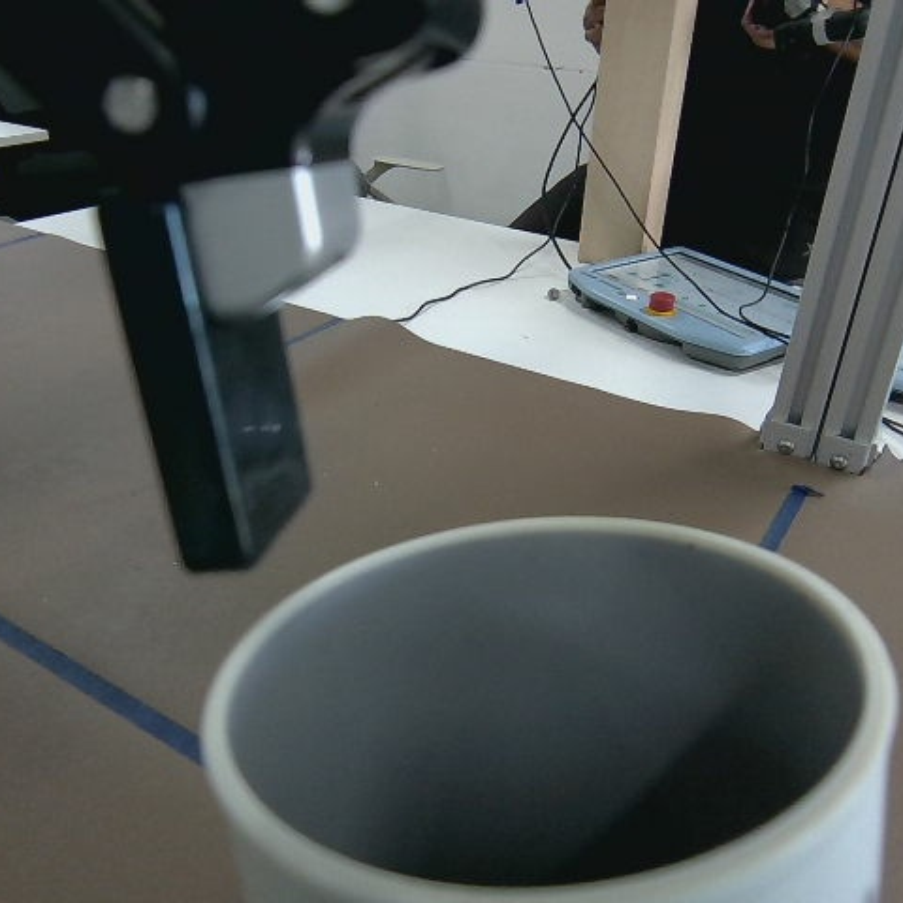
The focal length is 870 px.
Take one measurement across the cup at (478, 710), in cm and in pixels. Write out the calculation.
True size: about 8.6 cm
Endpoints: (205, 710), (894, 710)
Apparent size = 894 - 205 = 689 px
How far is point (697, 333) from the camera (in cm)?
95.4
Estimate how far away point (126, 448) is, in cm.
54.7
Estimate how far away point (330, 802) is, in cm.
13.0
